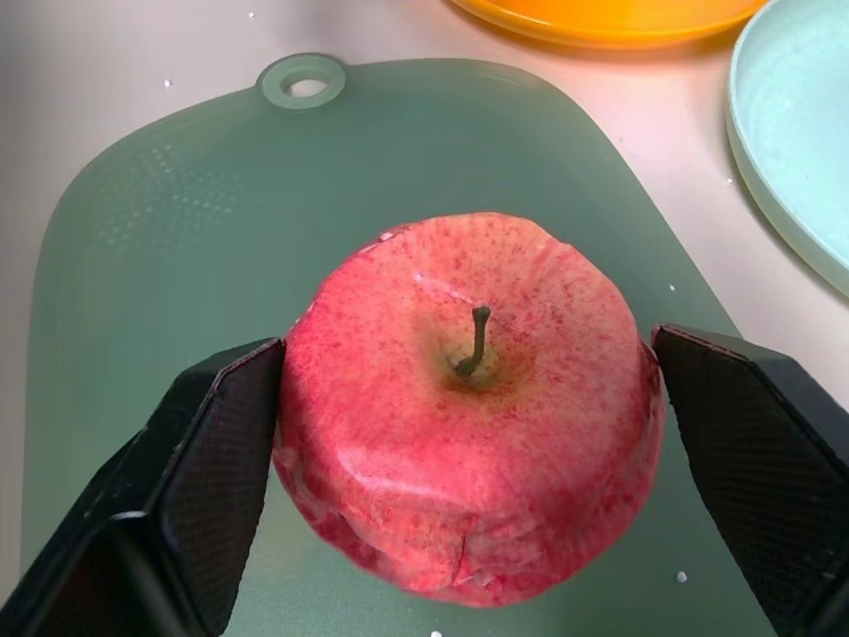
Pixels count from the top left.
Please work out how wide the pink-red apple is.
That'd be about 65 mm.
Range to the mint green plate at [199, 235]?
Its depth is about 179 mm.
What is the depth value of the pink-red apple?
Its depth is about 77 mm.
